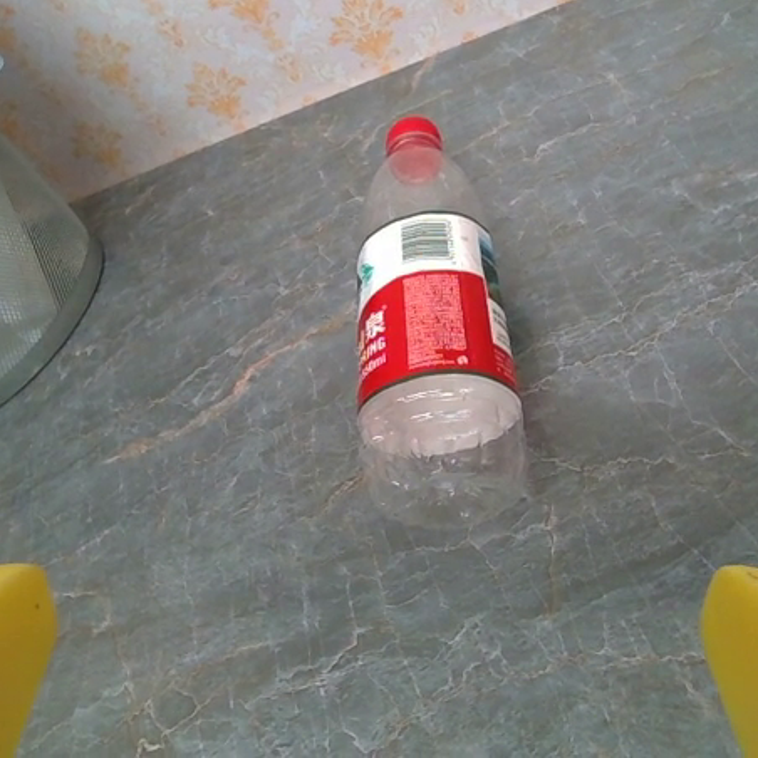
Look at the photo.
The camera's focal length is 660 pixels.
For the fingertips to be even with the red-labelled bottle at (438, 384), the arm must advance 14.5 cm.
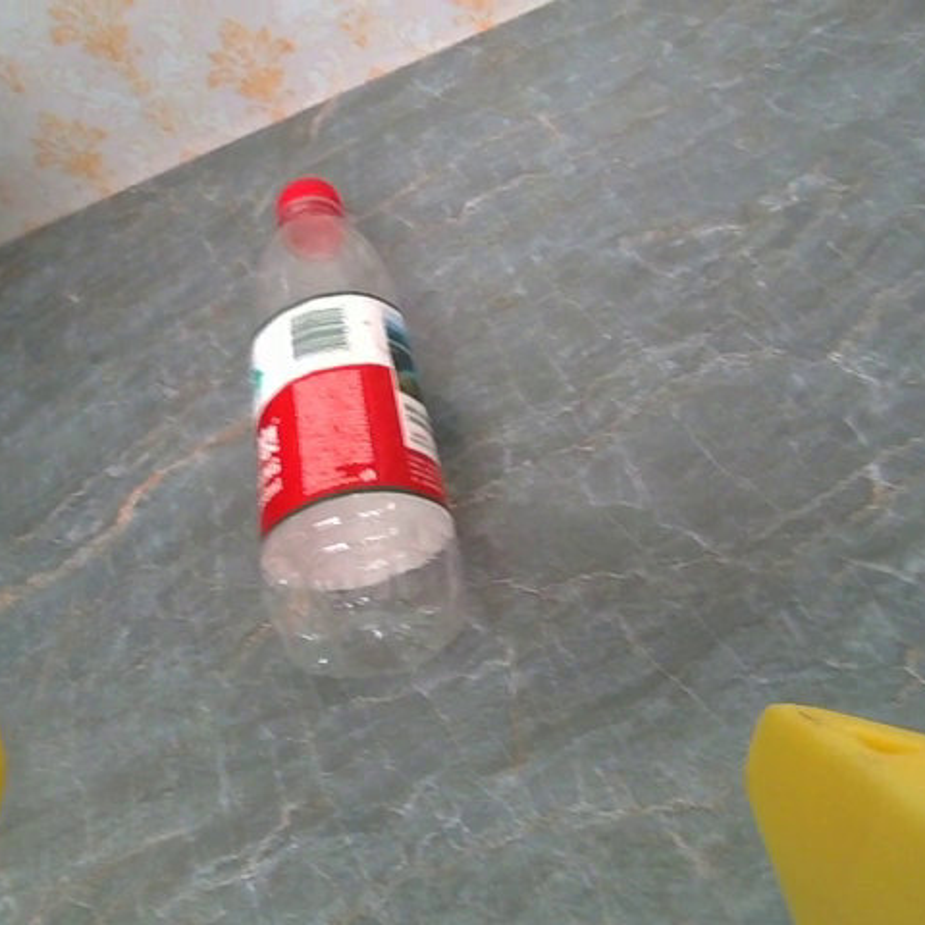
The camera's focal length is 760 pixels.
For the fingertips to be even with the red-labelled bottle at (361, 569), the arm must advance 12.2 cm.
